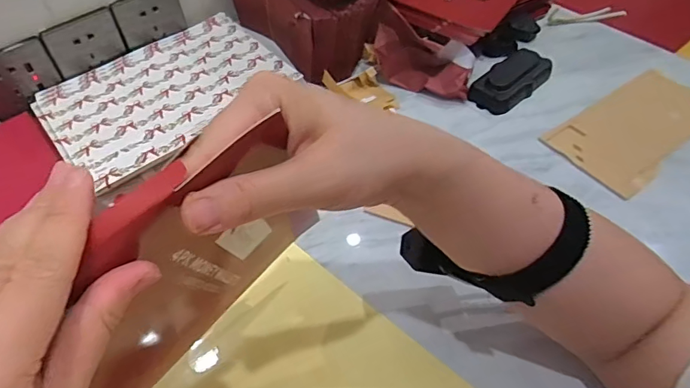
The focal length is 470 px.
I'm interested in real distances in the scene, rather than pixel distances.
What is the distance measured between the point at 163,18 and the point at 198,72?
10.5cm

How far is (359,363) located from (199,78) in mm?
362

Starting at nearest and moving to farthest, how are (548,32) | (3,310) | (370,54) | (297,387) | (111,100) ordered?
(3,310) → (297,387) → (111,100) → (370,54) → (548,32)

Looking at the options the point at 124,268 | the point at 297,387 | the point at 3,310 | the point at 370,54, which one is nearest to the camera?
the point at 3,310

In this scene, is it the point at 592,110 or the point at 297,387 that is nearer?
the point at 297,387

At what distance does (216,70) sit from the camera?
54.8cm

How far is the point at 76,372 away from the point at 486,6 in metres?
0.59

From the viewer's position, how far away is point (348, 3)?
0.51 metres

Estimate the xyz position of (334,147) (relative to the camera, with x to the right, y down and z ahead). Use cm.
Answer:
(-0.5, -2.1, 20.7)

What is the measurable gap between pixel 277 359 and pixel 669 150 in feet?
1.47

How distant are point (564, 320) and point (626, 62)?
1.293ft

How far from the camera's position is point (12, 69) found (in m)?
0.49

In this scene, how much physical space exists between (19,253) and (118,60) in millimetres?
479

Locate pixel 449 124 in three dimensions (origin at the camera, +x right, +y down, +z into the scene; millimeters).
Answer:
(114, -79, 536)

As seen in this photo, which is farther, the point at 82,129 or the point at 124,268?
the point at 82,129

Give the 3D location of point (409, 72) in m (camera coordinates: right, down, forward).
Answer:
(0.076, -0.148, 0.572)

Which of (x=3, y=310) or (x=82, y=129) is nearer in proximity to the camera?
(x=3, y=310)

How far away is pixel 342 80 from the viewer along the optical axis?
22.83 inches

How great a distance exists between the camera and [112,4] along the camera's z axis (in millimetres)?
524

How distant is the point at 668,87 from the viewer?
0.55 metres

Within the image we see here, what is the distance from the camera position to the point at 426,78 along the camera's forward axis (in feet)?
1.86

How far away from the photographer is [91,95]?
52.0 centimetres

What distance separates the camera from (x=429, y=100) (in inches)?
21.90
